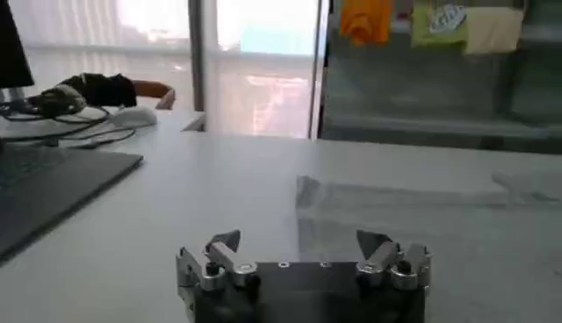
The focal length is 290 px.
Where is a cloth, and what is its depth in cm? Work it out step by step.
Location: (360, 19)
Opposite edges: (340, 22), (390, 22)
Size in pixels = 390 - 340 = 50 px
Actual size ~ 17.9 cm
Distance = focal length * actual size / size in pixels = 290 * 17.9 / 50 = 103.8 cm
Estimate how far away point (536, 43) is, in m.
1.07
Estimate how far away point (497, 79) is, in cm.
143.1
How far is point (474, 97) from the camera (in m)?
1.47
